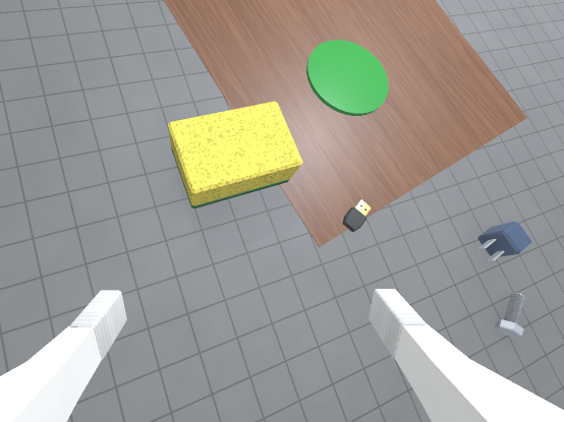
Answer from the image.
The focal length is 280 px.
the coaster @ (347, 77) offset from the fingertips along pointing direction (inches): 8.8
the sponge distance from viewpoint (inches): 8.1
fingertips nearer the USB stick or the bolt: USB stick
L/R of the charger w.r.t. gripper: right
